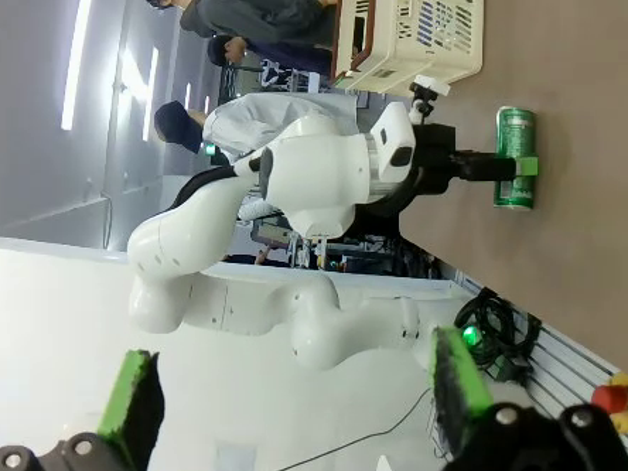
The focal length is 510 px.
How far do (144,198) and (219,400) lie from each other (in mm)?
3066

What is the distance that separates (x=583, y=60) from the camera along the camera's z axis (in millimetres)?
525

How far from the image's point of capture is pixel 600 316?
480 millimetres

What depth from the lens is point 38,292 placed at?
72.49 inches

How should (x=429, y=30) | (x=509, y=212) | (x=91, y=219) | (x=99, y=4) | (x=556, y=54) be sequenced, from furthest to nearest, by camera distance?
(x=91, y=219)
(x=99, y=4)
(x=429, y=30)
(x=509, y=212)
(x=556, y=54)

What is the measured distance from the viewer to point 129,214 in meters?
4.250

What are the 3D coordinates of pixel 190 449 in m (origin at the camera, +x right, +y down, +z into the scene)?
(-0.533, 0.938, 2.050)

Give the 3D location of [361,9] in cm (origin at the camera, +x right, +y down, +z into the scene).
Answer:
(11.4, -53.1, 111.4)

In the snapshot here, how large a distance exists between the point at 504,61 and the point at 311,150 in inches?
14.76

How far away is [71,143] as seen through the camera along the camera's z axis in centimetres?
294.6

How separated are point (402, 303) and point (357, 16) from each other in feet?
2.186

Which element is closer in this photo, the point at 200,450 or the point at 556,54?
the point at 556,54

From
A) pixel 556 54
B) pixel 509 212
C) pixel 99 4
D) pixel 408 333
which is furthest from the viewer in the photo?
pixel 99 4

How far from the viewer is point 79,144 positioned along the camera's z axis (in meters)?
3.089

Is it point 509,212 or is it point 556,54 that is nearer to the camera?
point 556,54

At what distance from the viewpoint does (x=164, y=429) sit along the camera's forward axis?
6.614 ft

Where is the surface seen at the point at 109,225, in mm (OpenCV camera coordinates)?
(-1594, -66, 3762)

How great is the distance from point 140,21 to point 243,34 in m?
2.514

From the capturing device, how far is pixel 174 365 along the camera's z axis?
6.497 ft

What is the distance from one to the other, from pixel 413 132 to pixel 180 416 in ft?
5.995

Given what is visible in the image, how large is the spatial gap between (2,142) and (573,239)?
2.424 m

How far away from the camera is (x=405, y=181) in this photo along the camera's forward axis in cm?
60.0
